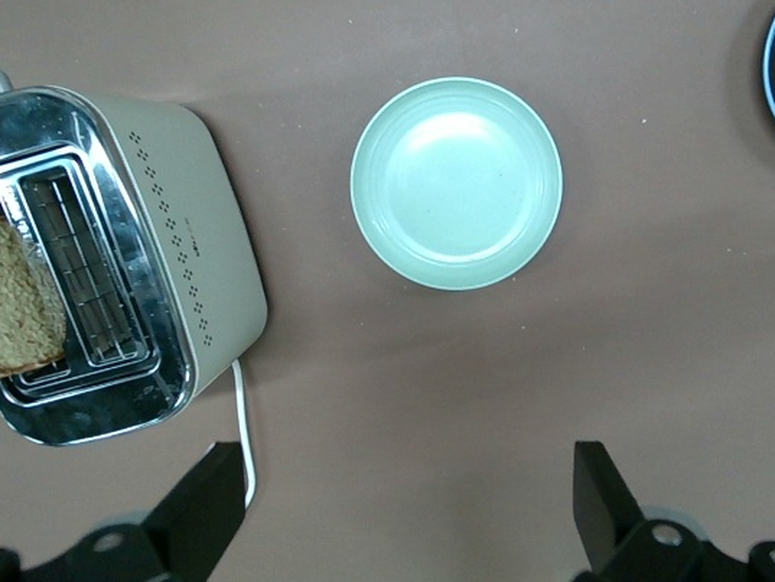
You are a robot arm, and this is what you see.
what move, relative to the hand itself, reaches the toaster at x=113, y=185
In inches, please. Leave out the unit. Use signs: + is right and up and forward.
-8.4, 3.2, 8.5
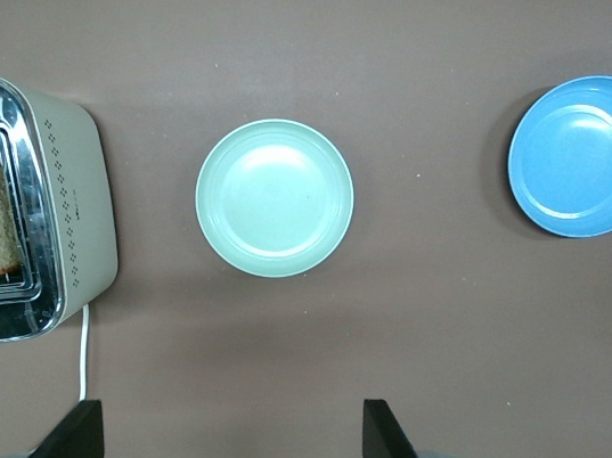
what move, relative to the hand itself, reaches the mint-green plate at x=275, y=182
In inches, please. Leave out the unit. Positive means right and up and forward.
1.0, 4.0, 16.4
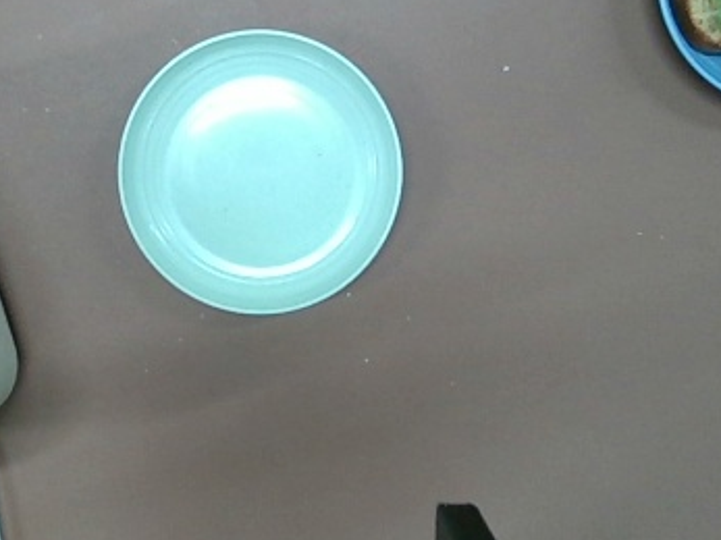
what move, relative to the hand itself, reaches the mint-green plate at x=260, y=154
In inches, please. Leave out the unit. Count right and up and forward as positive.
0.6, 2.8, 16.6
